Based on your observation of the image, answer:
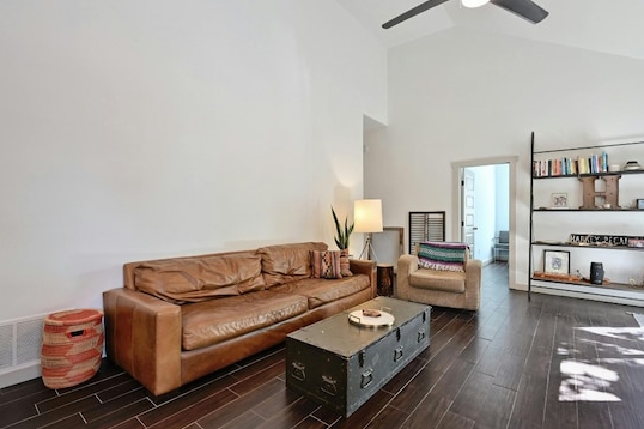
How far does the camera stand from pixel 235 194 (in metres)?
3.55

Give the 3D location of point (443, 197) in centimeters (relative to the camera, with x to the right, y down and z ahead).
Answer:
(229, -33, 571)

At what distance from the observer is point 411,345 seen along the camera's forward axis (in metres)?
2.44

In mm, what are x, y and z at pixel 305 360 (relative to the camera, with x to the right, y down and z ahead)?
(-105, 949, 1972)

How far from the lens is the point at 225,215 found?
3.46 meters

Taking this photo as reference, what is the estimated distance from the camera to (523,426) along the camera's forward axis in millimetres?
1715

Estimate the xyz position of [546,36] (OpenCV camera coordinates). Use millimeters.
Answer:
(3312, -2622, 4492)

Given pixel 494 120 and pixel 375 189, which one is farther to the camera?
pixel 375 189

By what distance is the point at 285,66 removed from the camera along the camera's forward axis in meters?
4.17

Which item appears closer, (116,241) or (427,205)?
(116,241)

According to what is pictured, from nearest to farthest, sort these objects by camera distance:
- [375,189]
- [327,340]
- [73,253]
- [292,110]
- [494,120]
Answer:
[327,340] → [73,253] → [292,110] → [494,120] → [375,189]

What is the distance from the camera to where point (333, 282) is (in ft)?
11.6

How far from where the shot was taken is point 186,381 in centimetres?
204

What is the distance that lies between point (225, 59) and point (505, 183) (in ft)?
25.0

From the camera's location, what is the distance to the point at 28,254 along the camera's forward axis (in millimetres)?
2192

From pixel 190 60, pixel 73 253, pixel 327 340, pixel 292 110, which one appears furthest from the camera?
pixel 292 110

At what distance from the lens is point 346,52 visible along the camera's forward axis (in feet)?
17.4

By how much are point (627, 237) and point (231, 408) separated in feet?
16.9

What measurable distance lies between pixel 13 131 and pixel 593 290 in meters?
6.56

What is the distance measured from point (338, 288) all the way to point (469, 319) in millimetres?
1583

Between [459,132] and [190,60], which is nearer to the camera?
[190,60]

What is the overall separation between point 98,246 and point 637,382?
4234 millimetres

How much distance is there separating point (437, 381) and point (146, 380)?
2.00 metres
